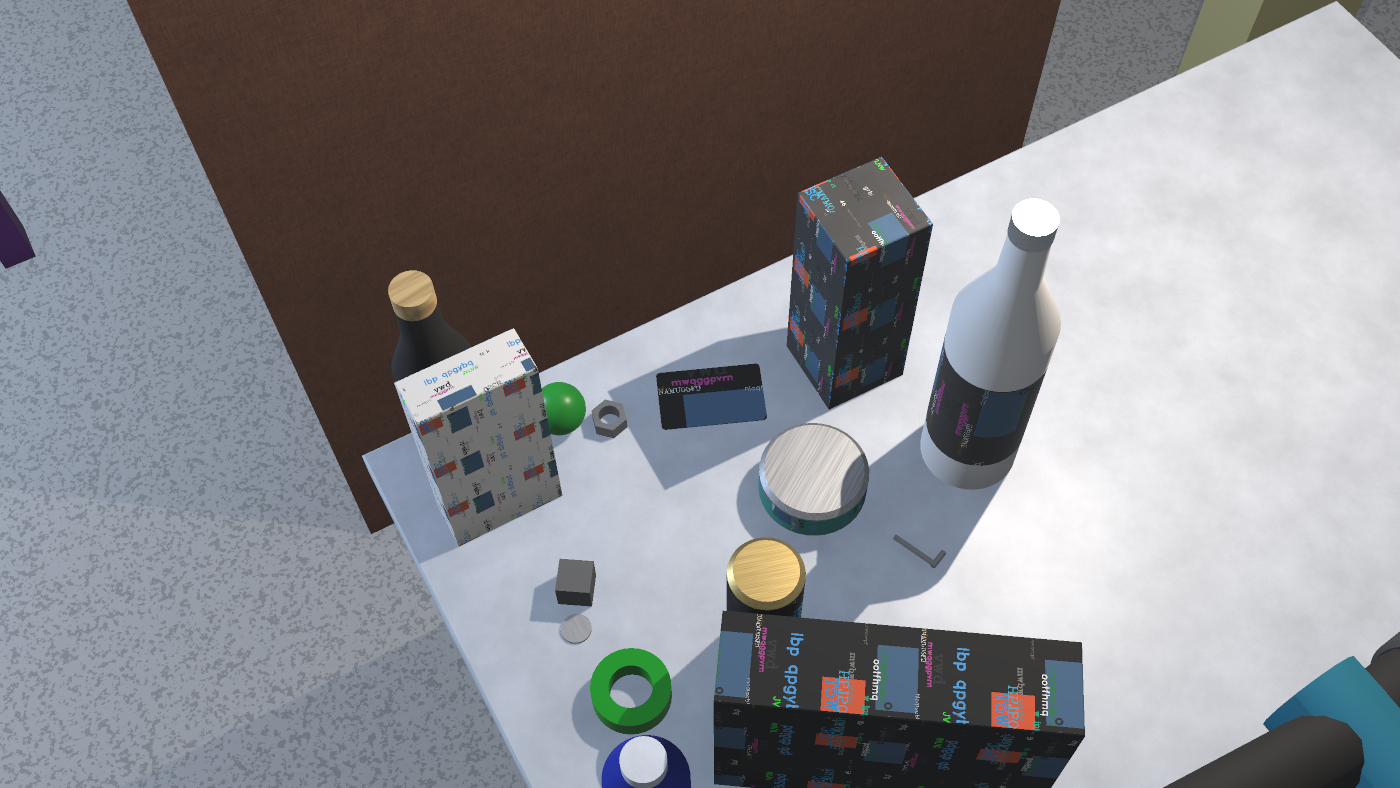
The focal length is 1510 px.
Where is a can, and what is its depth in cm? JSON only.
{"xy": [813, 479], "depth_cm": 115.5}
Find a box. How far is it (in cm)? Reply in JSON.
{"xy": [891, 706], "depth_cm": 91.8}
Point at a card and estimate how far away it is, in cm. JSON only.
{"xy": [711, 396], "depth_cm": 123.4}
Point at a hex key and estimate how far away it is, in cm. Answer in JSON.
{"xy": [920, 553], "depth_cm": 115.6}
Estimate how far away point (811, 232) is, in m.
1.09
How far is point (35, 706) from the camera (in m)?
1.93
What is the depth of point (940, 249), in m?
1.31
